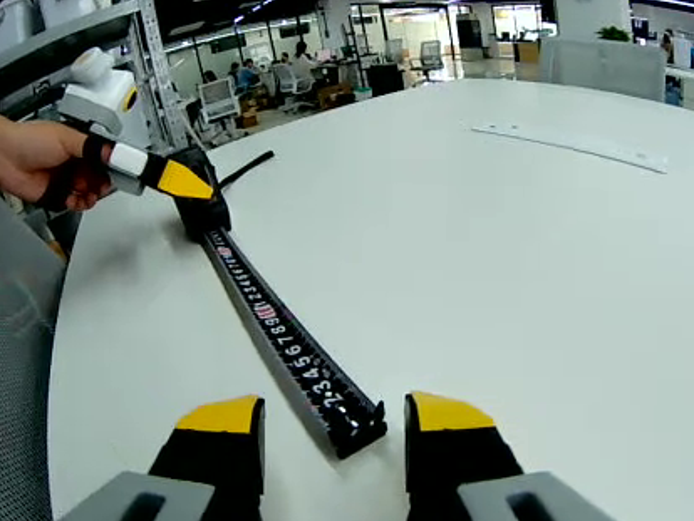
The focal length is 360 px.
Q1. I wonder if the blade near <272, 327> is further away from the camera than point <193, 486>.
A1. yep

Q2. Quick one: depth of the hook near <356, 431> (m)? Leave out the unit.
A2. 0.129

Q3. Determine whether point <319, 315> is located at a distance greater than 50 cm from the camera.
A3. nope

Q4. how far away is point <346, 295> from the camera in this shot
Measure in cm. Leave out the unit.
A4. 22.3

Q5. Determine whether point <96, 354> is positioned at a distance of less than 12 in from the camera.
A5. yep

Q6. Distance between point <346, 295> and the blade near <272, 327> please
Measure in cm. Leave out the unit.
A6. 5.3

